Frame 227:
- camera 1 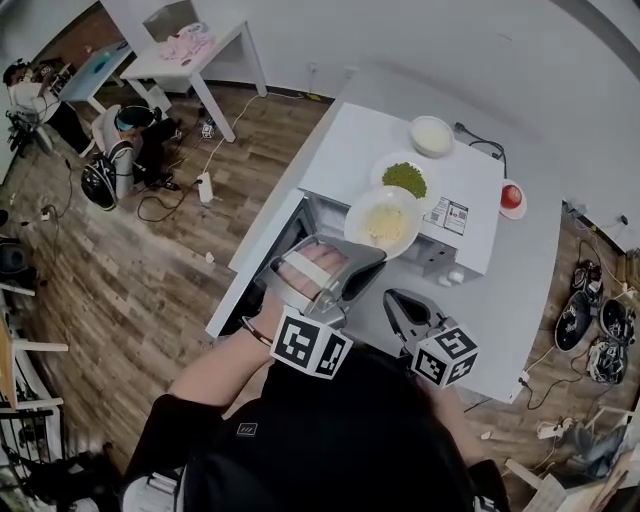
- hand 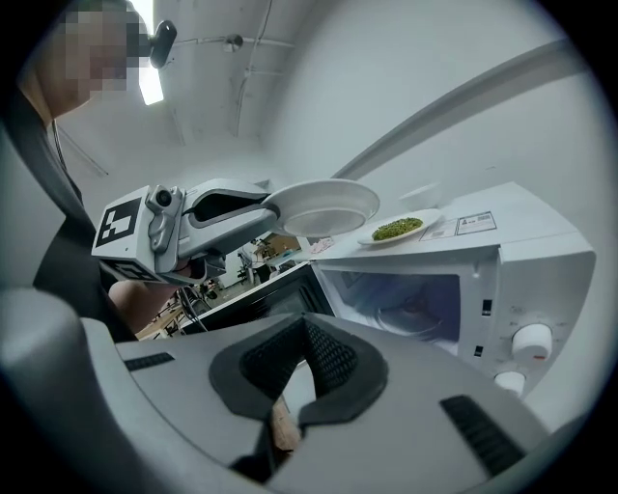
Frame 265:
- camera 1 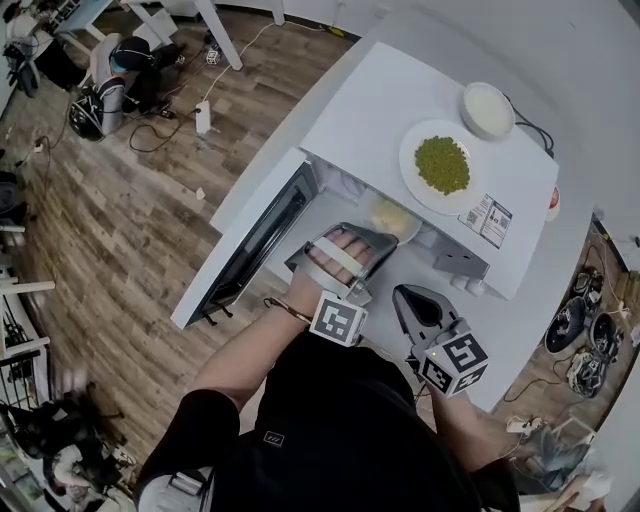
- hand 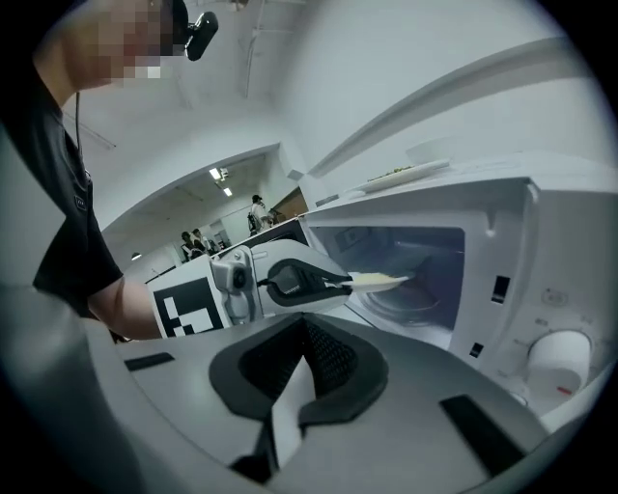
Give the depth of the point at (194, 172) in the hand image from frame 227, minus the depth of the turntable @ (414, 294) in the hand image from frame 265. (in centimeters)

159 cm.

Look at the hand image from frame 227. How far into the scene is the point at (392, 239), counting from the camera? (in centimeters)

18 cm.

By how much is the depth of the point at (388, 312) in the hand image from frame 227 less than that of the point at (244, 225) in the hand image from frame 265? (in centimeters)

478 cm.

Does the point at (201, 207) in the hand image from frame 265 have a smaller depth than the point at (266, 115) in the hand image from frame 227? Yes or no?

No.

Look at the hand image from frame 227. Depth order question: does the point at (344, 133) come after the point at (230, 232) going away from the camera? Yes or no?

Yes.

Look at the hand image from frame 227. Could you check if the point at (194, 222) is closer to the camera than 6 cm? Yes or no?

No.

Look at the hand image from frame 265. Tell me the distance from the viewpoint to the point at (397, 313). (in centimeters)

22 cm.

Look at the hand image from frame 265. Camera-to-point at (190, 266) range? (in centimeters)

10 cm.

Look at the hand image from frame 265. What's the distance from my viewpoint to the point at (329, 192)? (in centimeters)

227 cm.

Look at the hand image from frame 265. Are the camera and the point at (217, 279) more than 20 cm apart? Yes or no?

No.

